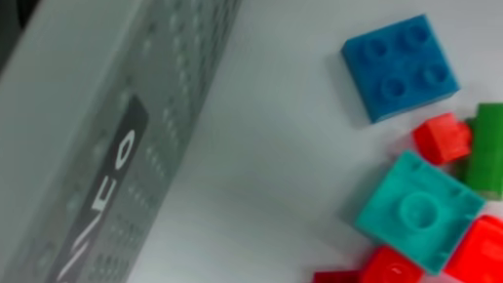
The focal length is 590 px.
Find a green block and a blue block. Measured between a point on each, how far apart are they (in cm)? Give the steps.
Green block: at (484, 175), depth ≈ 19.9 cm
Blue block: at (402, 72), depth ≈ 21.0 cm
Difference in the image plane ≈ 4.3 cm
Depth difference = 21.0 - 19.9 = 1.1 cm
Total distance = √(difference in the image plane² + depth difference²) = √(4.3² + 1.1²) = 4.4 cm
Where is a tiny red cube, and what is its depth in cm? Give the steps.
Pixel: (443, 138)
Edges: (436, 117), (452, 161)
Size in pixels = √((452 - 436)² + (161 - 117)²) = 47 px
Actual size ≈ 1.6 cm
Depth = focal length · actual size / size in pixels = 590 · 1.6 / 47 = 20.1 cm
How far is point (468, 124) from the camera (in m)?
0.21
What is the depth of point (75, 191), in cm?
9.6
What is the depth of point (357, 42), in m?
0.21
